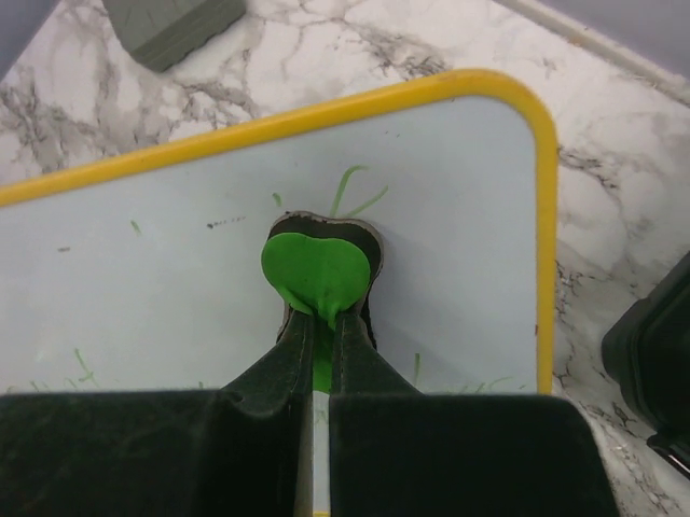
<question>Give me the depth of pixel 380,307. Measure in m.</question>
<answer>0.16 meters</answer>
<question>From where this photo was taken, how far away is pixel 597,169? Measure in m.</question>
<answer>0.31 meters</answer>
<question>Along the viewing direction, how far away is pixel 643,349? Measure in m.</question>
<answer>0.19 meters</answer>
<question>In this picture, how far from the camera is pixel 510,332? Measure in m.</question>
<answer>0.16 meters</answer>
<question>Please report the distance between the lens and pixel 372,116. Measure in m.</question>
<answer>0.12 meters</answer>
